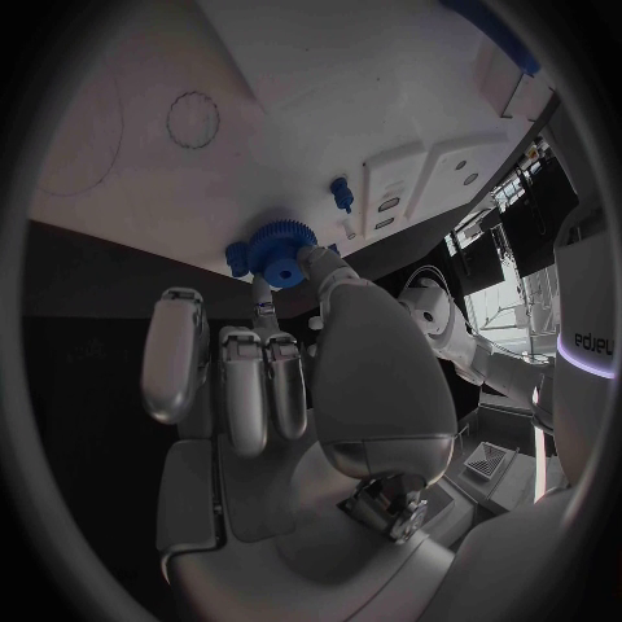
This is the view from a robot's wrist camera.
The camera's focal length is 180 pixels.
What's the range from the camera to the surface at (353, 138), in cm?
Roughly 8.5 cm
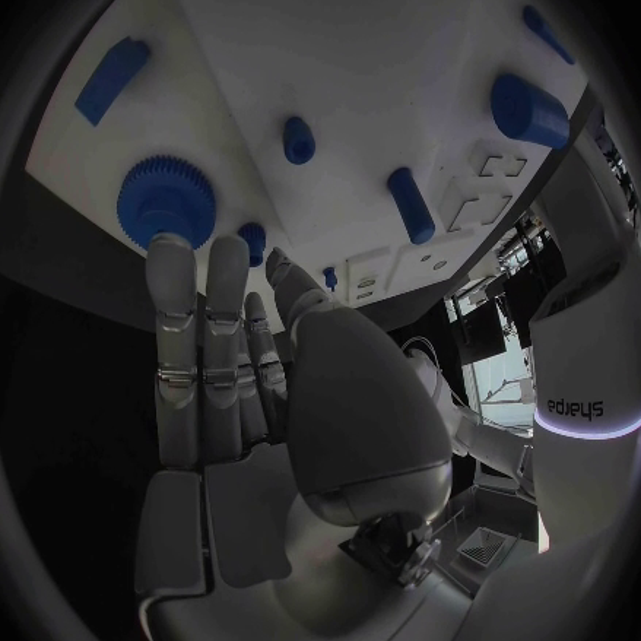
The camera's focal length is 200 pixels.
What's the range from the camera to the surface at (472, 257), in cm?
Roughly 29.0 cm
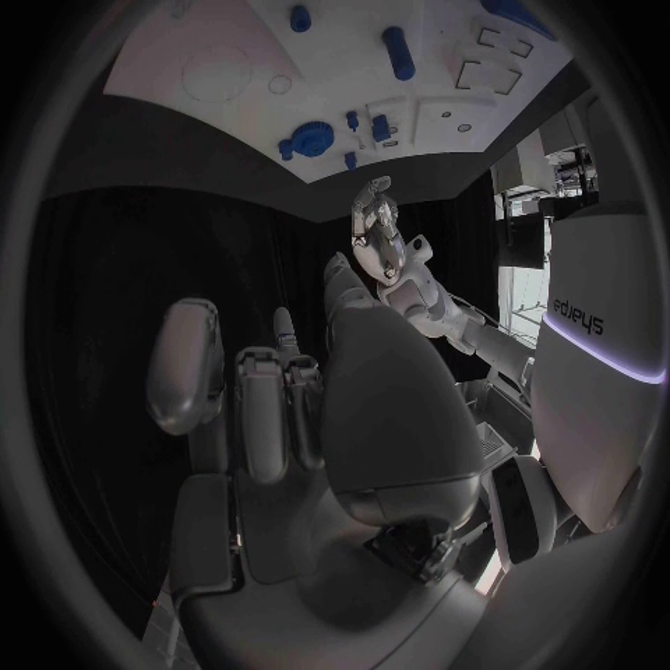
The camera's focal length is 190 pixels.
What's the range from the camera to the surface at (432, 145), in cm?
Roughly 24.1 cm
